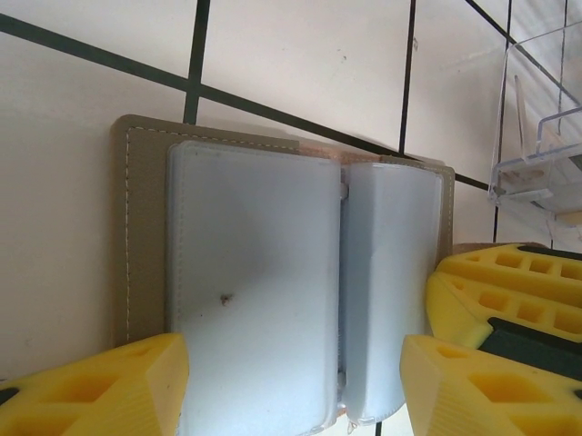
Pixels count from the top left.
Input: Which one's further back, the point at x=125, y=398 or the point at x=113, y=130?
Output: The more distant is the point at x=113, y=130.
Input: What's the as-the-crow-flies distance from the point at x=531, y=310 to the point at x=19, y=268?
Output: ~162 millimetres
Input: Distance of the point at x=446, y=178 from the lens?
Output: Close to 187 millimetres.
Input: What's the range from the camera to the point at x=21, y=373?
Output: Depth: 82 millimetres.
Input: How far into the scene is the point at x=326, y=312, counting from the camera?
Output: Around 127 millimetres.
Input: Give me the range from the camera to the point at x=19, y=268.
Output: Approximately 81 millimetres.
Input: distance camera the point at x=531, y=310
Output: Estimated at 133 millimetres.
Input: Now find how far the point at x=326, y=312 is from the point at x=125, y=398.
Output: About 77 millimetres, straight-line.
